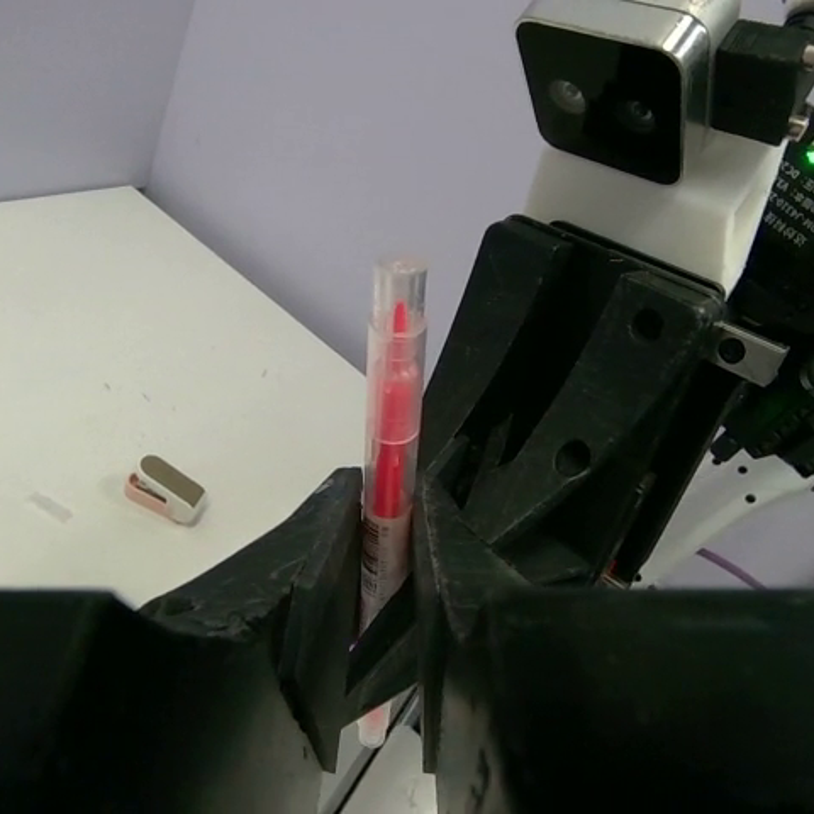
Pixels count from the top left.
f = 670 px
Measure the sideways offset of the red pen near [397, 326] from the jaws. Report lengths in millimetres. Right: 4 mm.
